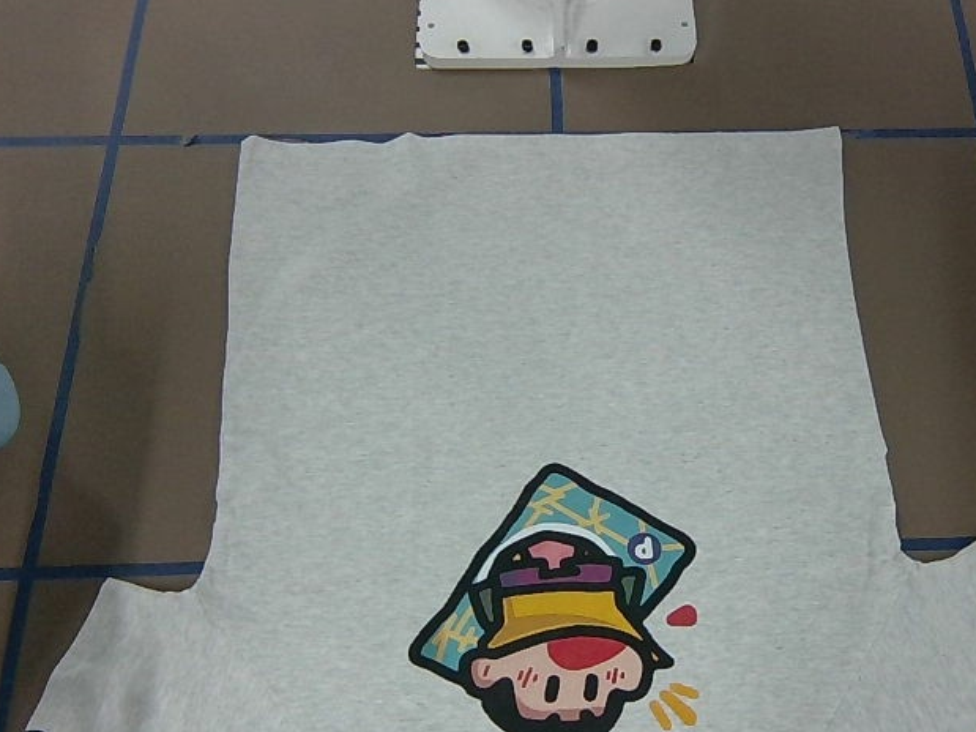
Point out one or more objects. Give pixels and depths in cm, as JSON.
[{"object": "grey cartoon print t-shirt", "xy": [555, 598], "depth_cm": 81.6}]
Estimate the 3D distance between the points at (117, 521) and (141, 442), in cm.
6.4
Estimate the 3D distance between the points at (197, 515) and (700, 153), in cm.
52.8
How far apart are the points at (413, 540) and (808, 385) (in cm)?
34.1
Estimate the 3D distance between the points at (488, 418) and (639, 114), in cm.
33.9
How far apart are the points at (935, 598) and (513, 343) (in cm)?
39.3
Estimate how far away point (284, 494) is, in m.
0.84
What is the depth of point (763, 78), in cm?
104.3
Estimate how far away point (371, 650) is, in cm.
79.3
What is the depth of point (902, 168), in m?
1.01
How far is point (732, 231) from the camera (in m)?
0.96
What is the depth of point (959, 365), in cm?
92.0
